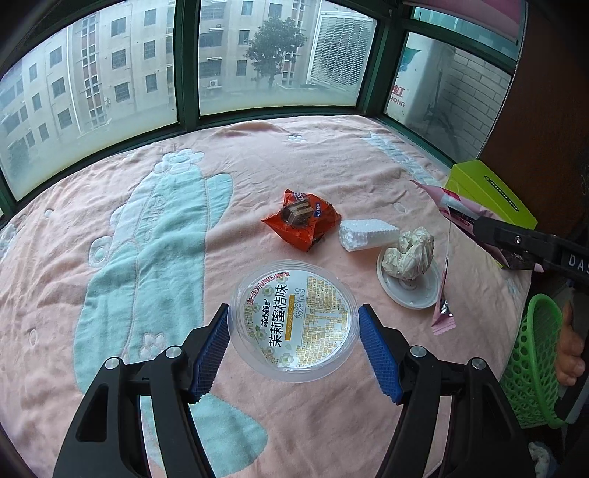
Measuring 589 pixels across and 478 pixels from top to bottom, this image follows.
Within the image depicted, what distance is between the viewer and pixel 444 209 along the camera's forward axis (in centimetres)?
14.5

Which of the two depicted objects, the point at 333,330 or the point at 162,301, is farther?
the point at 162,301

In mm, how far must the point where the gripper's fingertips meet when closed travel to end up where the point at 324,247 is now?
157

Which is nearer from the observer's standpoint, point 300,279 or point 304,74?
point 300,279

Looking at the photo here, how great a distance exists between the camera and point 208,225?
28.0 centimetres

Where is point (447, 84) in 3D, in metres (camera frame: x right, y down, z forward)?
(0.800, -0.863, 0.727)

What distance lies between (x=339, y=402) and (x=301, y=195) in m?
0.247

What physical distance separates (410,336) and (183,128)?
61.1 centimetres

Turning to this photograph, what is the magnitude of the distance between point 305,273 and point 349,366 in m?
0.125

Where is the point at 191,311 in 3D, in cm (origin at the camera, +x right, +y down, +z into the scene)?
(-10.4, 6.2, 20.7)

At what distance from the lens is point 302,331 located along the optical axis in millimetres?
112

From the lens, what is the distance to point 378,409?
6.45 inches

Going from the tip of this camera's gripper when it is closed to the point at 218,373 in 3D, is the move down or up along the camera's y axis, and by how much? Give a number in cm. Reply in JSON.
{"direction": "down", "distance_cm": 7.6}

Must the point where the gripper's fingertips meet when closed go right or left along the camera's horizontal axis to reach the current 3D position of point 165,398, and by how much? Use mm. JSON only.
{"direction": "left", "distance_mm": 38}

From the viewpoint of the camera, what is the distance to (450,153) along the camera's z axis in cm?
92.4

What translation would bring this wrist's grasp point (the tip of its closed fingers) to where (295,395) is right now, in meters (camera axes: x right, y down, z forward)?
(0.002, 0.092, 0.040)

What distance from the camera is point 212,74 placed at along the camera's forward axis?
402mm

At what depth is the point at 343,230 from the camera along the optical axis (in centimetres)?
26.8

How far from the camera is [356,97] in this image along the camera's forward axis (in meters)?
0.673

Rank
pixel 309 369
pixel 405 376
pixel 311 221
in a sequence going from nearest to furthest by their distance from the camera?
pixel 405 376 → pixel 309 369 → pixel 311 221

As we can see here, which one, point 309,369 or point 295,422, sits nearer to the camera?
point 309,369

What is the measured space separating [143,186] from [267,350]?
1.180ft

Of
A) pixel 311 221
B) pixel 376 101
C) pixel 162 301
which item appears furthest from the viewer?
pixel 376 101

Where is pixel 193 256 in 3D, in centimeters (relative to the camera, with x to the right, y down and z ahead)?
(-11.7, 0.7, 24.7)

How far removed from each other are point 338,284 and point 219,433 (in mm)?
164

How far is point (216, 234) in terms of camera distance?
267 mm

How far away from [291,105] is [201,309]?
2.089ft
